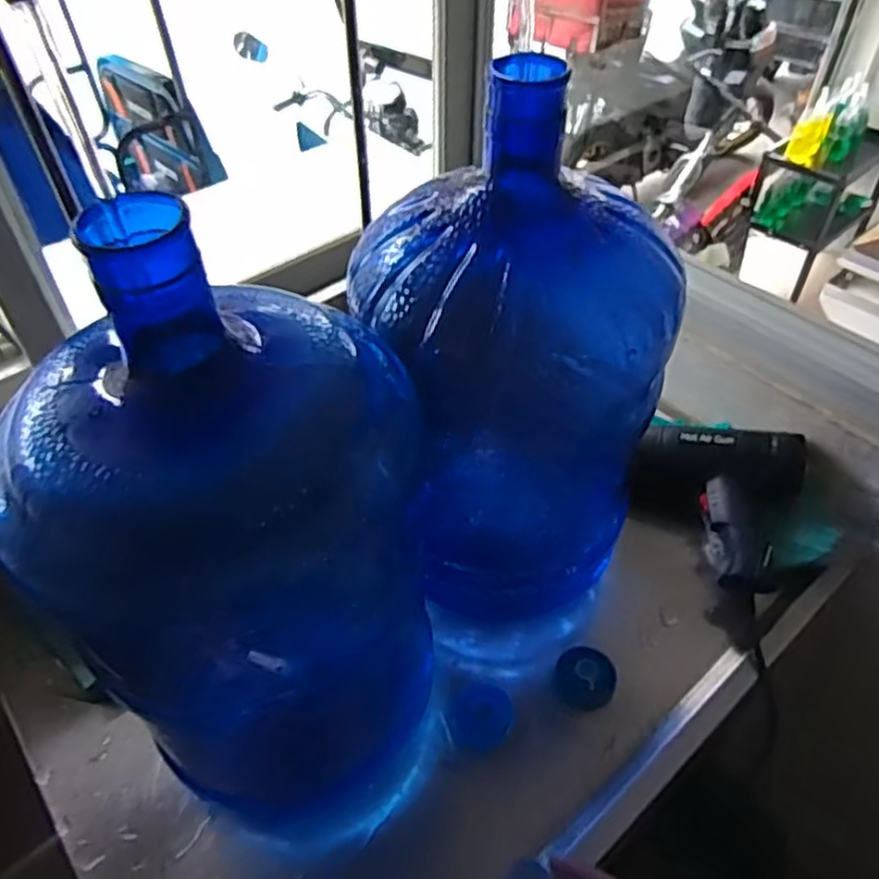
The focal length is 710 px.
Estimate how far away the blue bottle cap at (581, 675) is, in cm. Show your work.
Opposite edges: (584, 646), (584, 712)
Physical span ≈ 6.4 cm
Apparent span = 712 - 646 = 66 px
Distance from the camera = focal length · physical span / apparent span = 710 · 6.4 / 66 = 68.8 cm
